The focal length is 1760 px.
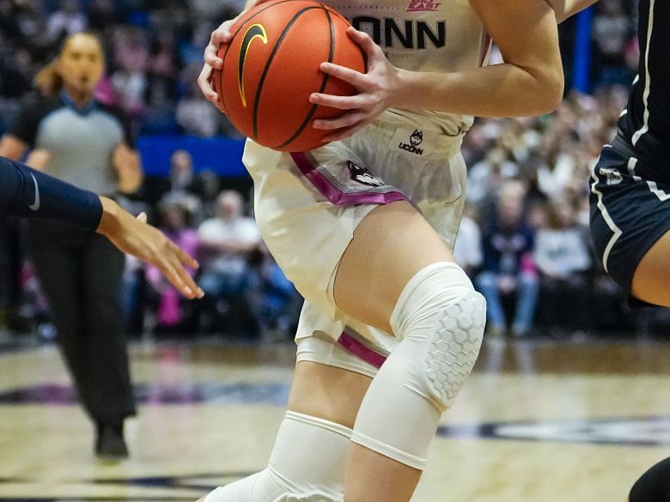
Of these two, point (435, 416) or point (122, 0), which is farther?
point (122, 0)

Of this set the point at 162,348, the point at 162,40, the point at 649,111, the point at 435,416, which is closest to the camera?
the point at 435,416

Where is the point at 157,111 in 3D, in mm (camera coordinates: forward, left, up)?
(17721, 1790, 1405)

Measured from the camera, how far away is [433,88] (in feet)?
11.4

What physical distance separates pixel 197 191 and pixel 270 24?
12429 millimetres

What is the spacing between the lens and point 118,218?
3.30m

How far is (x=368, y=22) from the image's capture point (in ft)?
12.0

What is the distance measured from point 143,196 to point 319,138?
11534 mm

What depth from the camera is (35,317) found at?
15.4 metres

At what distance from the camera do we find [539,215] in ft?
48.1

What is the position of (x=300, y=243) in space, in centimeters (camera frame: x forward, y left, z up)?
(357, 7, 2)

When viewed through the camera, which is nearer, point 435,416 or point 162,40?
point 435,416

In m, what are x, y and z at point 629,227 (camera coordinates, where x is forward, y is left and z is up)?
(3.96, -0.66, 0.05)

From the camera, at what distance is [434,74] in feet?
11.5

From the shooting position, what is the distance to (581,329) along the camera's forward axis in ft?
48.1

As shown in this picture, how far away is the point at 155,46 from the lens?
1868cm

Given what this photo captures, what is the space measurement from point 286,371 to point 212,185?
13.8ft

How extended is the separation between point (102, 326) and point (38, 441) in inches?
38.7

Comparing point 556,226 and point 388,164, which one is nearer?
point 388,164

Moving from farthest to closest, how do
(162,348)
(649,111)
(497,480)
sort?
(162,348) > (497,480) > (649,111)

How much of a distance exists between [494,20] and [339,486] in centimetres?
100

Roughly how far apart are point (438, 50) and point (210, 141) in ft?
41.8

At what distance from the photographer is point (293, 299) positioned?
14861mm
